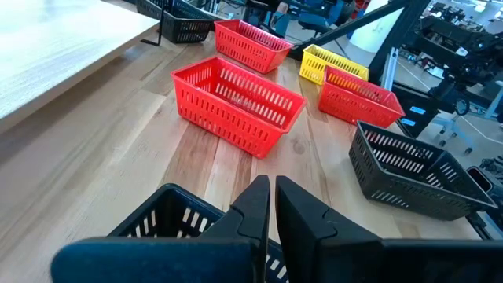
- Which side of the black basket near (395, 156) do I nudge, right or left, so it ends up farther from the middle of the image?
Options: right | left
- left
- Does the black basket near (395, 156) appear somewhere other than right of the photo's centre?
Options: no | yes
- no
